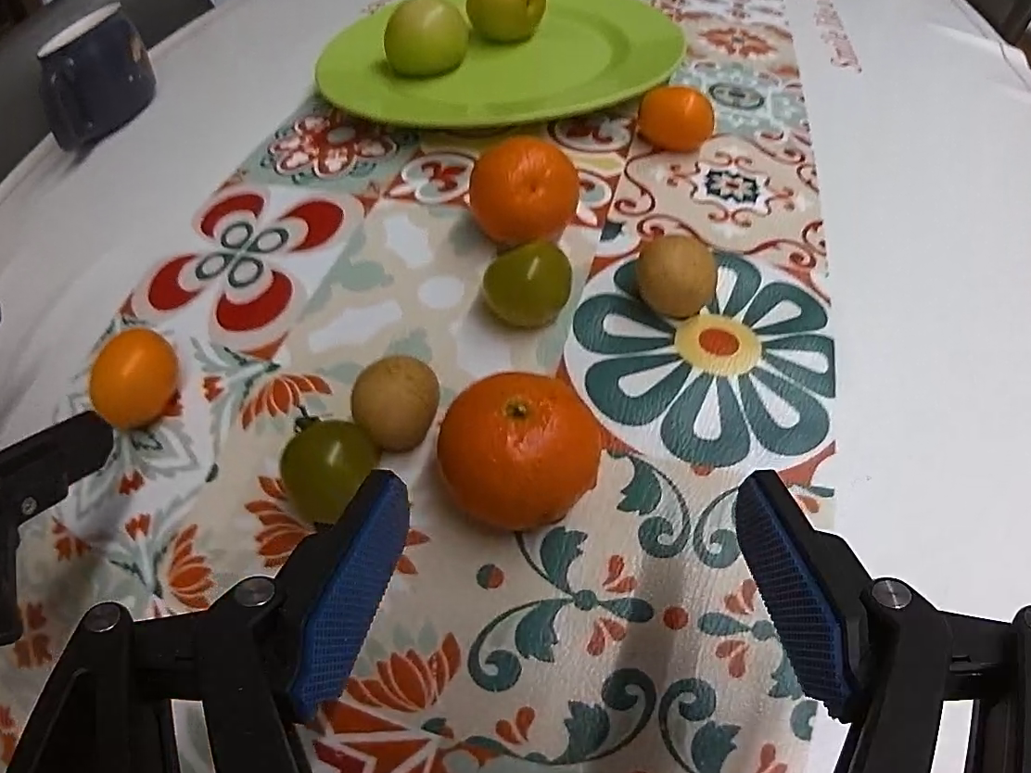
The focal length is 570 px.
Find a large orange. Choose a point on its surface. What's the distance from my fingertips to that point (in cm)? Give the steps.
Where the fingertips would meet: at (577, 480), depth ~ 12.9 cm
Large orange: at (519, 449), depth ~ 13.0 cm
Ahead = object depth - fingertip depth = 13.0 - 12.9 = 0.1 cm
Right of the fingertips ~ -1.3 cm
Down from the fingertips ~ -0.7 cm
Straight-line distance = sqrt(ahead**2 + right**2 + down**2) = sqrt(0.1**2 + (-1.3)**2 + (-0.7)**2) = 1.5 cm
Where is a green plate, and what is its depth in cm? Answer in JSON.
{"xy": [564, 74], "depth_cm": 29.9}
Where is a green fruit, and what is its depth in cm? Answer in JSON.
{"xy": [327, 468], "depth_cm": 13.5}
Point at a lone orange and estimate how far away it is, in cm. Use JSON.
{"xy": [133, 377], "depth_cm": 14.8}
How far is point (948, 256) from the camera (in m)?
0.222
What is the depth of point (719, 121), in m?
0.279
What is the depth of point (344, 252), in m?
0.216
